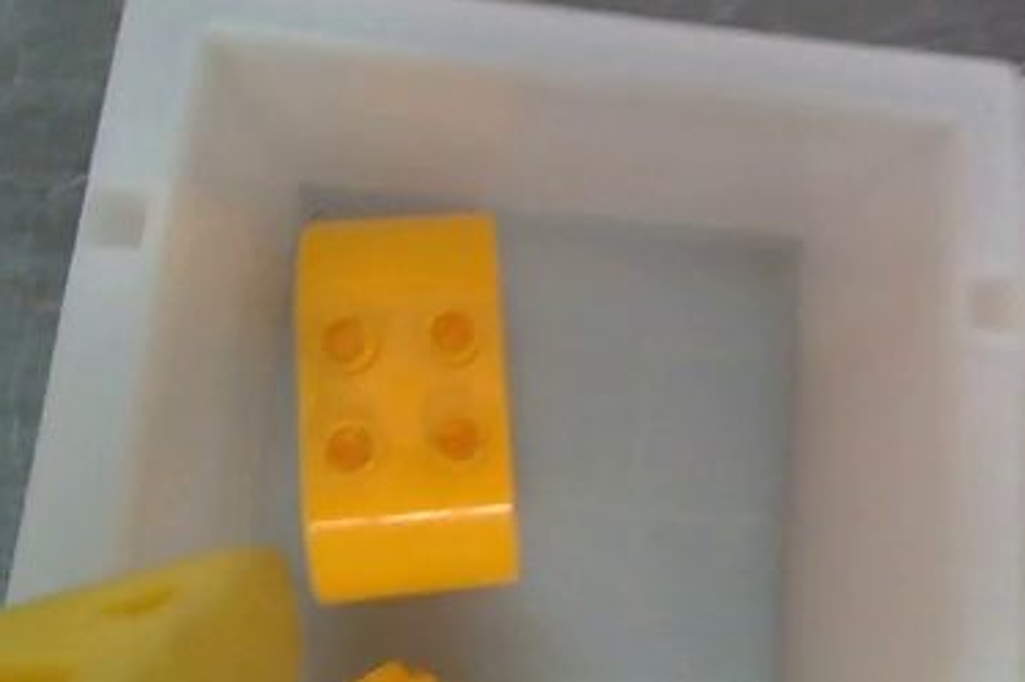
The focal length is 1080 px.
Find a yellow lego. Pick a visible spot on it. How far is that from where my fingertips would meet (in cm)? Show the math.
Where the fingertips would meet: pixel (671, 620), depth ≈ 9.4 cm
Yellow lego: pixel (406, 445), depth ≈ 16.4 cm
Forward = object depth - fingertip depth = 16.4 - 9.4 = 7.0 cm
Right of the fingertips ≈ -3.9 cm
Down from the fingertips ≈ -0.1 cm
Distance = √(forward² + right² + down²) = √(7.0² + (-3.9)² + (-0.1)²) = 8.0 cm
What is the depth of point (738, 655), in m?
0.202
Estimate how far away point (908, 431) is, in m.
0.158
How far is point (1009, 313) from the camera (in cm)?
14.5
